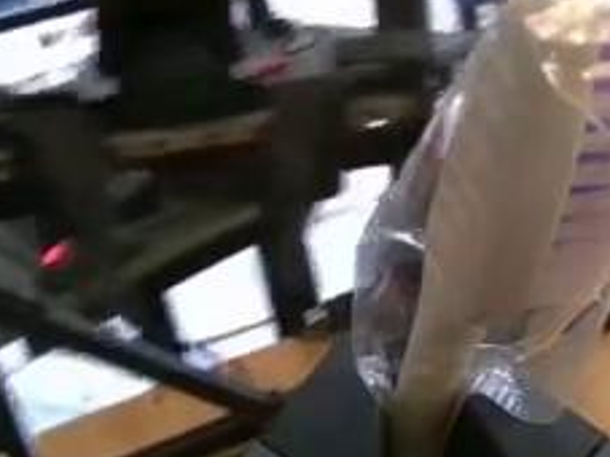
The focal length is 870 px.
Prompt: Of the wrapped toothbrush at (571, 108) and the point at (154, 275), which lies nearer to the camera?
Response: the wrapped toothbrush at (571, 108)

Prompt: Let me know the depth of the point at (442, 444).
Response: about 0.09 metres

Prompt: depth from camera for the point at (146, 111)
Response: about 0.33 metres

